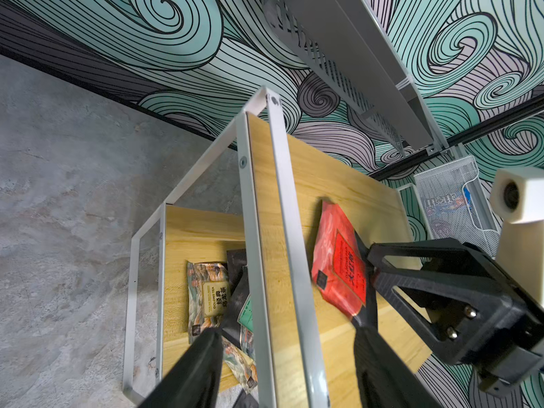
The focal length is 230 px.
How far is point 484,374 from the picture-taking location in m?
0.158

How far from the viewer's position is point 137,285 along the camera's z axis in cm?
37.7

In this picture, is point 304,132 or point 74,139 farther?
point 304,132

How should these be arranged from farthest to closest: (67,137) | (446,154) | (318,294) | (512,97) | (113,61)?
(446,154)
(512,97)
(113,61)
(67,137)
(318,294)

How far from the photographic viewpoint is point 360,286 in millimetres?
180

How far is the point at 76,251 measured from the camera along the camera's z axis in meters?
0.345

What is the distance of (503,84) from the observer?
20.06 inches

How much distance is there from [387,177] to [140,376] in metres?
0.874

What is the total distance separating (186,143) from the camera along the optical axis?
1.709 ft

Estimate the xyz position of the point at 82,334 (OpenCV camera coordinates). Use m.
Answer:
(-0.250, 0.163, 0.320)

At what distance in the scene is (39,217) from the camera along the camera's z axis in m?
0.332

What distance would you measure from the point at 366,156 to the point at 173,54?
2.022ft

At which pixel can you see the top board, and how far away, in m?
[337,173], 0.224 m

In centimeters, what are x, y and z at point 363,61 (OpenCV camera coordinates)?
(10.8, -15.7, 26.4)

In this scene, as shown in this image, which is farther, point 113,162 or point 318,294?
point 113,162

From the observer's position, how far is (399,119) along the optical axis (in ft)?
1.184

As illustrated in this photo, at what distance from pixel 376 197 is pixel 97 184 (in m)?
0.424

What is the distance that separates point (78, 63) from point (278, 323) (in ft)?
1.717
